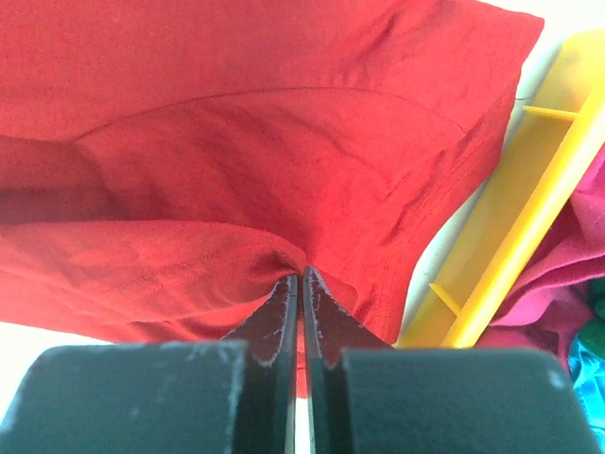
Compute the depth of the red t-shirt at (236, 161) in camera coordinates. Tell me briefly.
200 mm from the camera.
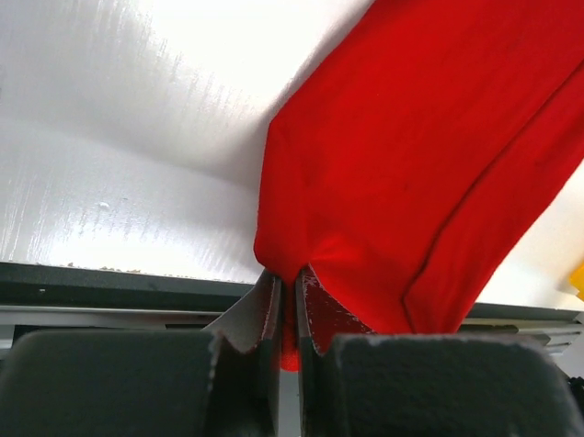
Compute the depth of the surface at (395, 163) in camera coordinates. Tell me briefly.
187 mm from the camera.
